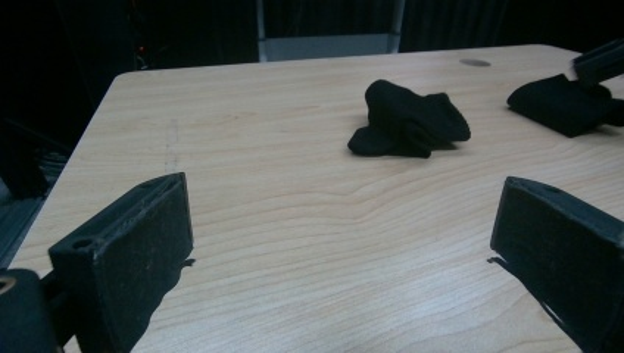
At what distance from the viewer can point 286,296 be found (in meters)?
0.155

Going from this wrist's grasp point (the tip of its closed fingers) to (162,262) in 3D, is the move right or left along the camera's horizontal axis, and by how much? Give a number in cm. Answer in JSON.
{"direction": "left", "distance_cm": 4.6}

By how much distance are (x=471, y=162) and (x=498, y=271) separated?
0.118m

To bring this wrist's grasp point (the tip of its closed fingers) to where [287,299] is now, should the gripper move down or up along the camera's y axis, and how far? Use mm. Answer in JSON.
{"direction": "down", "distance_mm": 53}

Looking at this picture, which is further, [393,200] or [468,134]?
[468,134]

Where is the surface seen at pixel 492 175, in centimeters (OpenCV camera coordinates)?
(14.2, 0.0, 24.8)

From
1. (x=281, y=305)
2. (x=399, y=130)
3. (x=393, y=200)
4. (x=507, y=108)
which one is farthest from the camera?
(x=507, y=108)

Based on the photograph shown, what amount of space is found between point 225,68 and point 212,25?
108.5 cm

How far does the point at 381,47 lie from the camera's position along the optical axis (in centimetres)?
167.1

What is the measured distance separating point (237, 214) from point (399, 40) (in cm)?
174.5

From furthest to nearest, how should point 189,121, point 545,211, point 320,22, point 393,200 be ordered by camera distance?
point 320,22 → point 189,121 → point 393,200 → point 545,211

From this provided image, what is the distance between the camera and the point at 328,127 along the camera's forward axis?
1.031 feet

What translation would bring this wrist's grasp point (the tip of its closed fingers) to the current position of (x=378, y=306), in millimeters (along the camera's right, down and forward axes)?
(22, 56, 39)

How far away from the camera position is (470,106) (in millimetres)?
367

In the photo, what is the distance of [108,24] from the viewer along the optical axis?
1014 millimetres

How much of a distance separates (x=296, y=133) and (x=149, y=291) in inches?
9.56

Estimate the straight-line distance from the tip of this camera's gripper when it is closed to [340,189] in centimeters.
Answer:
11.8

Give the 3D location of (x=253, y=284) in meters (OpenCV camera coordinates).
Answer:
(-0.029, 0.055, 0.160)

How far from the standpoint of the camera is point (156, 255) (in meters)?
0.074

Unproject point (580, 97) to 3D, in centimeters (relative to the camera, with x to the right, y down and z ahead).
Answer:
(26.8, -7.8, 31.4)

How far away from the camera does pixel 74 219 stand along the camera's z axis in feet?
0.646

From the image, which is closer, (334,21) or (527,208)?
(527,208)

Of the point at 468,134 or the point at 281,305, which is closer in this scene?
the point at 281,305

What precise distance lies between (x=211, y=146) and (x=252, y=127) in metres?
0.050

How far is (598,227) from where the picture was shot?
0.064m

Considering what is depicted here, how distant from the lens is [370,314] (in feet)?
0.485
